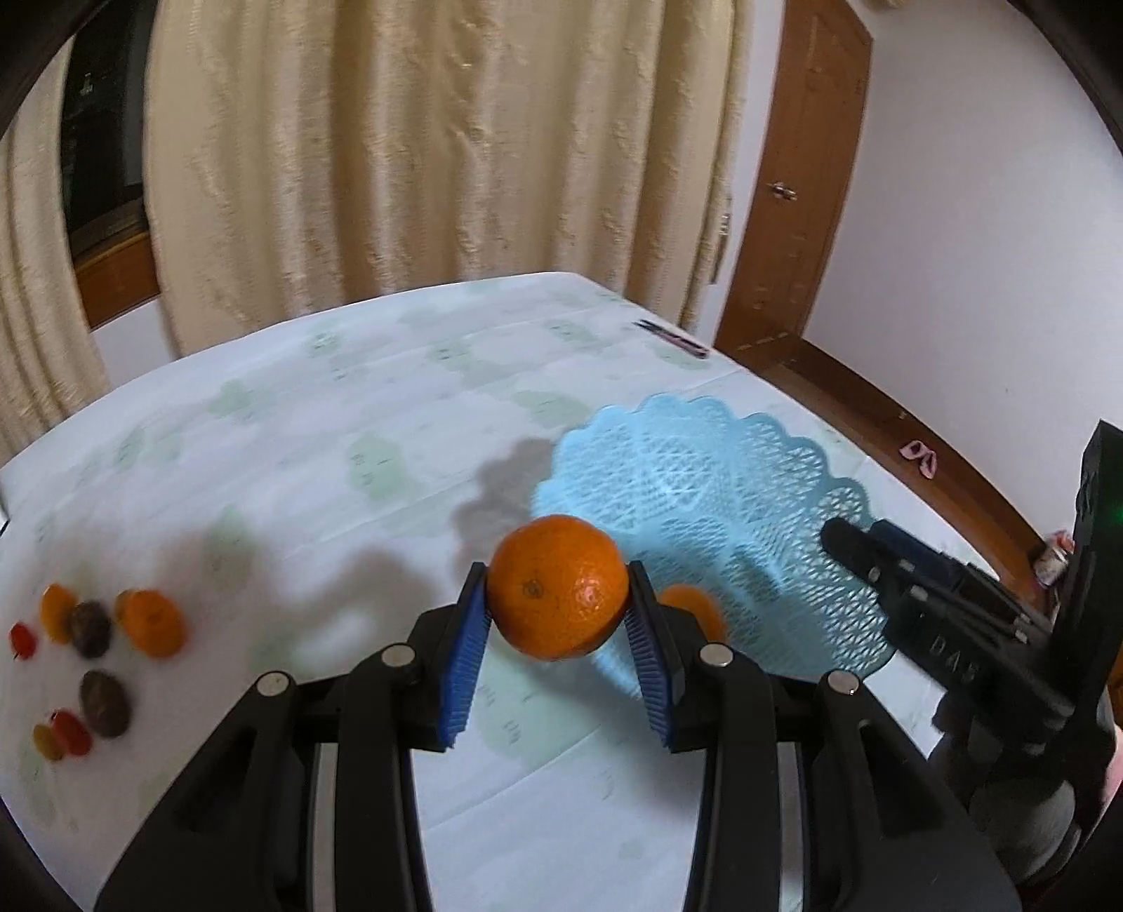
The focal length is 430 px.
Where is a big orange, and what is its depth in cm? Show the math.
Location: (555, 574)
Edges: (530, 522), (584, 653)
Span in pixels = √((584 − 530)² + (653 − 522)²) = 142 px
Real span ≈ 3.6 cm
Distance = focal length × real span / span in pixels = 430 × 3.6 / 142 = 10.9 cm
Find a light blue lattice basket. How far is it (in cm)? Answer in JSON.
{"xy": [723, 504], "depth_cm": 28.0}
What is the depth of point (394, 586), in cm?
21.9
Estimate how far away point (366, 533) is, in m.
0.243
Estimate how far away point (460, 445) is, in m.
0.309
